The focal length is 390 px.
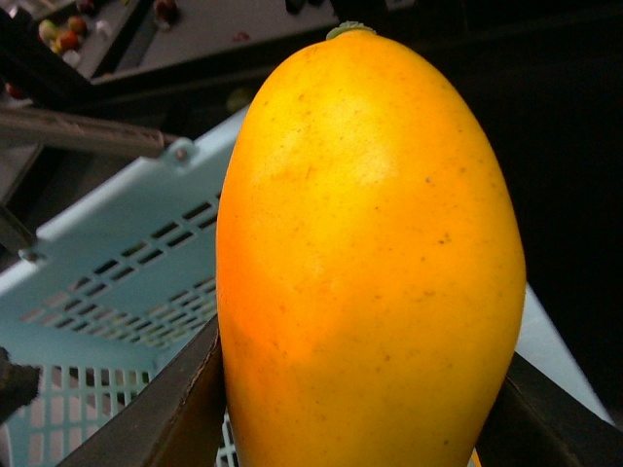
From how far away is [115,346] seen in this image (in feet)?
1.264

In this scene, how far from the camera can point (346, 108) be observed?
0.064 meters

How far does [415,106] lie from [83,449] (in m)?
0.075

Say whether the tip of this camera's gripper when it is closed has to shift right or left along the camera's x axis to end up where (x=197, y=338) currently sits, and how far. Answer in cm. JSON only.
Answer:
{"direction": "left", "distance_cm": 3.2}

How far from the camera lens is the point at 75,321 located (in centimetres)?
33.7

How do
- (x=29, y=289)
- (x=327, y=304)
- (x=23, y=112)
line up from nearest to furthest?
(x=327, y=304) → (x=23, y=112) → (x=29, y=289)

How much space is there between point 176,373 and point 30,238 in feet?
0.854

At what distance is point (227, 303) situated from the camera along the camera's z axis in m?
0.074

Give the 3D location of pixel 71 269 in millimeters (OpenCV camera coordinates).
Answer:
(-179, 24, 286)

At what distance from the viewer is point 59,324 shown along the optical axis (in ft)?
1.099

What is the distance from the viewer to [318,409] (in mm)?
62

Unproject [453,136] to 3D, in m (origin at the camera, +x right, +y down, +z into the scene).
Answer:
(0.024, -0.017, 0.065)

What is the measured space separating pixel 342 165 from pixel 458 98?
0.092 ft

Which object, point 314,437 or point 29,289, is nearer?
point 314,437

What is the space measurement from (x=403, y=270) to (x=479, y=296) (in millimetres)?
13

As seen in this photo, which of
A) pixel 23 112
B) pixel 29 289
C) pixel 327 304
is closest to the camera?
pixel 327 304

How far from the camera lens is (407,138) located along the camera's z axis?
0.063 metres

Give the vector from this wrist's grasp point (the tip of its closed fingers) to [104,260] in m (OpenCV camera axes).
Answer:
(-0.162, -0.006, 0.186)

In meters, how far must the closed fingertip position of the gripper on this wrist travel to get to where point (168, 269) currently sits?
0.248

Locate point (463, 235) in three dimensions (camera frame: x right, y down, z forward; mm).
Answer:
(24, 0, 61)

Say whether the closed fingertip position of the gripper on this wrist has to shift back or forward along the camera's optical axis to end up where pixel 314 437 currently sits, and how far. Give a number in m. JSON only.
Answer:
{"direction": "back", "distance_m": 0.037}

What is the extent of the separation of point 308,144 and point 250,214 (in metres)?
0.016

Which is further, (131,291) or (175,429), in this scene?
(131,291)

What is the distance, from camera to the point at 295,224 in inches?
2.49

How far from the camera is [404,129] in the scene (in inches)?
2.48

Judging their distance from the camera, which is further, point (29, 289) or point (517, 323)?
point (29, 289)
